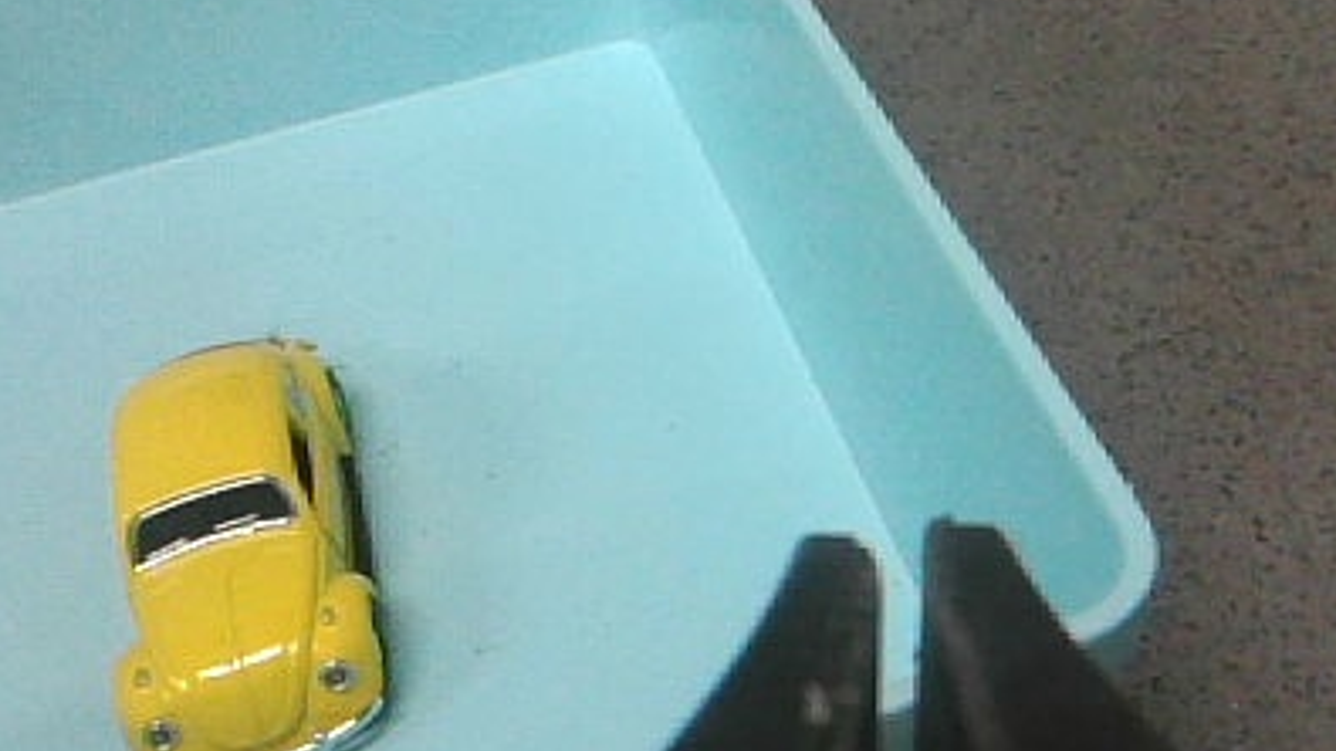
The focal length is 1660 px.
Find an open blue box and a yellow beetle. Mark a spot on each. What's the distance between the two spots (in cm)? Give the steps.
Open blue box: at (921, 380), depth ~ 28.9 cm
Yellow beetle: at (241, 613), depth ~ 30.6 cm
Offset across the image ~ 13.1 cm
Depth offset = 30.6 - 28.9 = 1.7 cm
Total distance = sqrt(offset across the image**2 + depth offset**2) = sqrt(13.1**2 + 1.7**2) = 13.2 cm
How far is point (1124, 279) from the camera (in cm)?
40.5
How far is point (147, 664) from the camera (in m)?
0.306
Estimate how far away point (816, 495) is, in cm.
35.6
